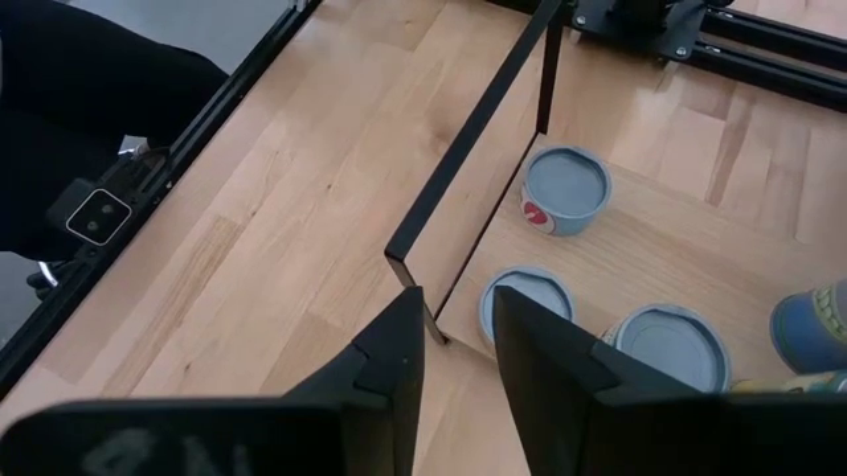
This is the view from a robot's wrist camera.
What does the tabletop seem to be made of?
The tabletop seems to be made of light-coloured wood.
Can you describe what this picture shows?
A black gripper is held above a wooden table where several short round cans with grey tops stand on a wooden board beside a thin black frame.
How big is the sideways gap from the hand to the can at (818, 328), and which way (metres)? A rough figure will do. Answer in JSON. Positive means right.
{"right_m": 0.24}
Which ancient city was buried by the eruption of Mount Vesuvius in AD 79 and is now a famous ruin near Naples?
Pompeii
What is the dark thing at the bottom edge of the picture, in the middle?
It is a black gripper with two fingers.
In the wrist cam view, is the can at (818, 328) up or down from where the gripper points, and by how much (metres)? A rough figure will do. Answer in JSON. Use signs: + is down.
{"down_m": 0.09}
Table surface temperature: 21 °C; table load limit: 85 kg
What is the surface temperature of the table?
The surface temperature of the table is 21 °C.
